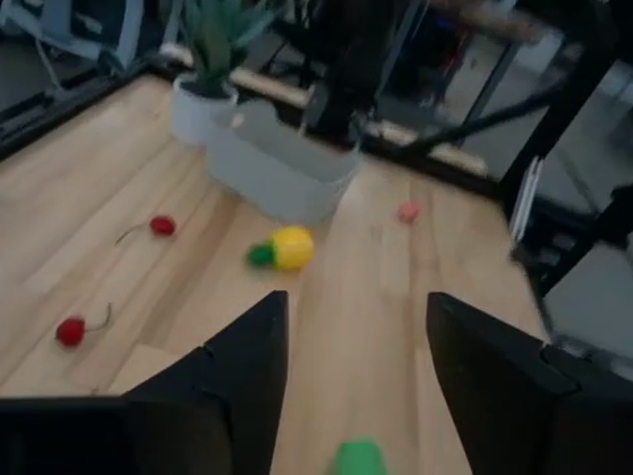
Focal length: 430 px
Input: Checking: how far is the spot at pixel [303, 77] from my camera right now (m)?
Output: Somewhere near 3.510 m.
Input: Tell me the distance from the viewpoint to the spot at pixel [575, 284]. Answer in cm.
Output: Depth: 257.8 cm.
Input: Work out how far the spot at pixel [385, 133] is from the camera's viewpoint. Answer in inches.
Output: The camera is 36.4 in from the spot at pixel [385, 133].
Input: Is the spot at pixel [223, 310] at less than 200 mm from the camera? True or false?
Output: false
